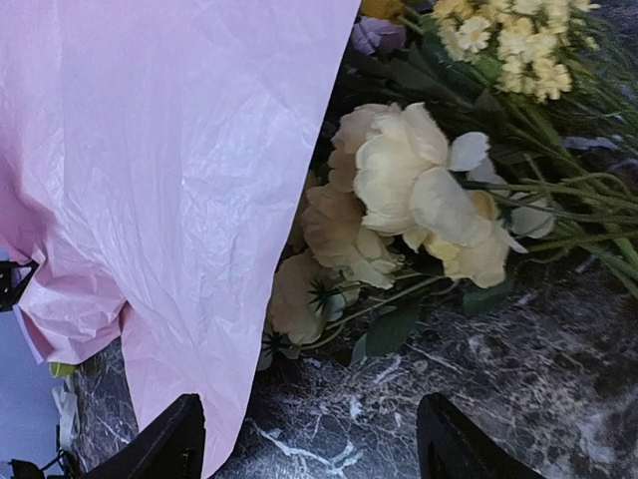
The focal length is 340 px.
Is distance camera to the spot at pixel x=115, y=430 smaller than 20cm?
No
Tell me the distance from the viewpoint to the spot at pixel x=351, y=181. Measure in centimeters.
17.0cm
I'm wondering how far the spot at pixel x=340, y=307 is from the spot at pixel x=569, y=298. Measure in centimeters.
14.4cm
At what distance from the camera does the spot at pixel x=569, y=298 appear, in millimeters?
145mm
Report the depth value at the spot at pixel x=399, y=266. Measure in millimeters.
177mm
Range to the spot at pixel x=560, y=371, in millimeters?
137mm
